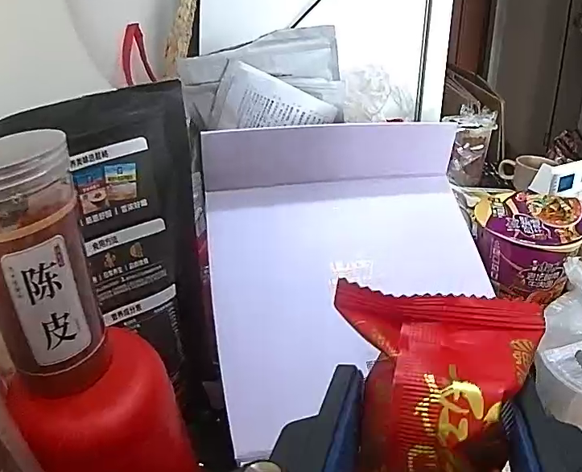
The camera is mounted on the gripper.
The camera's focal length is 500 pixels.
### If you stretched a string from point <257, 30> straight to point <386, 390>, how long would it be in centimetres? Number only.
93.2

### Is point <303, 156> more remote from the camera than point <513, 377>? Write 1 for yes and 0 for no.
1

### point <215, 318> further from lens than point <390, 146>
Write 1 for yes and 0 for no.
0

### depth of point <418, 329>
(in centimetres) Number only.
10.7

### Point <418, 329> is how far from point <513, 377> in centimetres? Number only.
2.4

### From the camera, how far is point <386, 390> in centimetres? Number only.
9.7

### Please compute the straight-line distance between point <215, 318> and point <390, 146>. (in centimetres) Number only.
20.9

